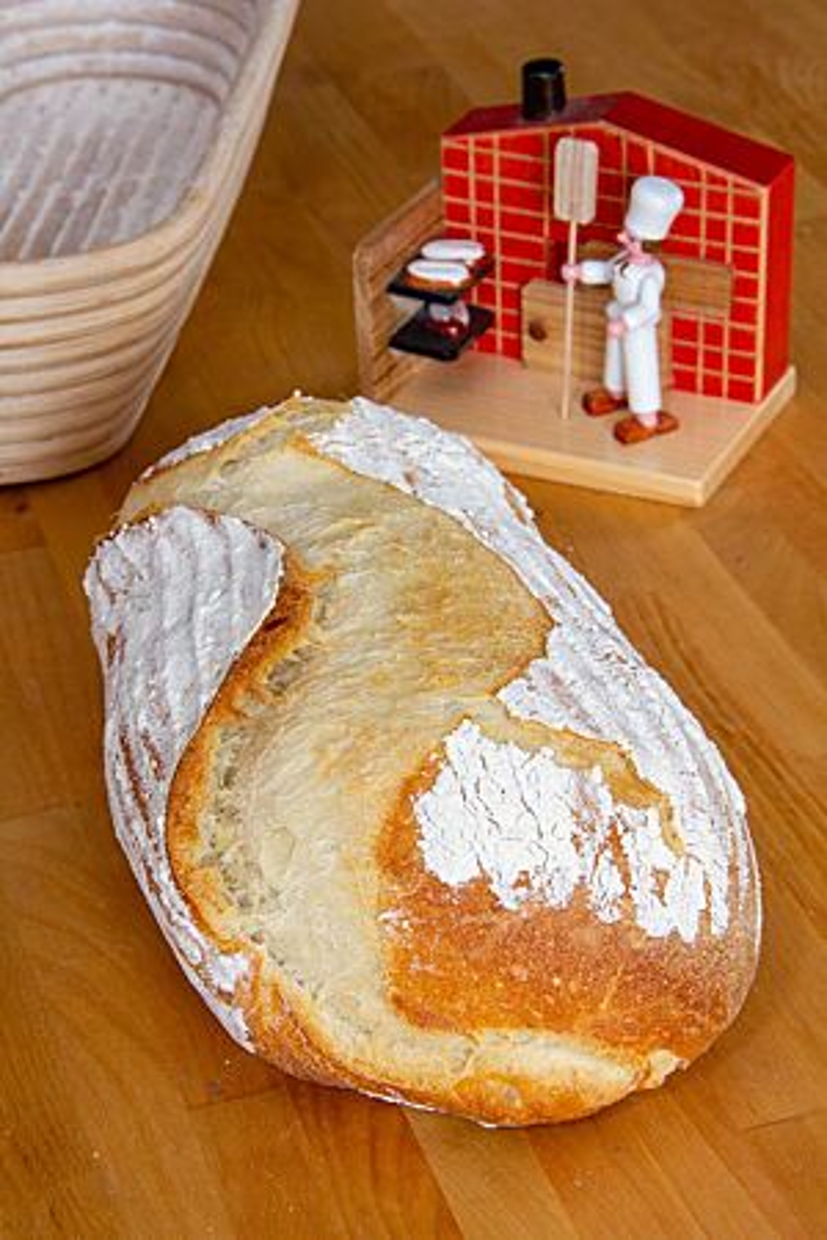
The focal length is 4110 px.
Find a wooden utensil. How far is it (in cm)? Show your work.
Location: (574, 213)
Opposite edges: (563, 417), (577, 139)
Span in the image = sqrt((577 - 563)**2 + (417 - 139)**2) = 278 px
True span ~ 9.1 cm
Depth = focal length * true span / span in the image = 4110 * 9.1 / 278 = 134.5 cm
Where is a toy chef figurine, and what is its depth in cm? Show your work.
Location: (635, 315)
Opposite edges: (627, 442), (643, 177)
Span in the image = sqrt((643 - 627)**2 + (442 - 177)**2) = 265 px
True span ~ 8.7 cm
Depth = focal length * true span / span in the image = 4110 * 8.7 / 265 = 134.9 cm
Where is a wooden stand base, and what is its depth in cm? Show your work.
Location: (583, 439)
Opposite edges: (392, 398), (745, 453)
Span in the image = sqrt((745 - 392)**2 + (453 - 398)**2) = 357 px
True span ~ 12.0 cm
Depth = focal length * true span / span in the image = 4110 * 12.0 / 357 = 138.2 cm
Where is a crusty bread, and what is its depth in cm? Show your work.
Location: (412, 778)
Opposite edges: (169, 458), (649, 1087)
Span in the image = sqrt((649 - 169)**2 + (1087 - 458)**2) = 791 px
True span ~ 21.3 cm
Depth = focal length * true span / span in the image = 4110 * 21.3 / 791 = 110.7 cm
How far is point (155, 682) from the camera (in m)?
1.145
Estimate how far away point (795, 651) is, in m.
1.283
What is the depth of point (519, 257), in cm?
140.8
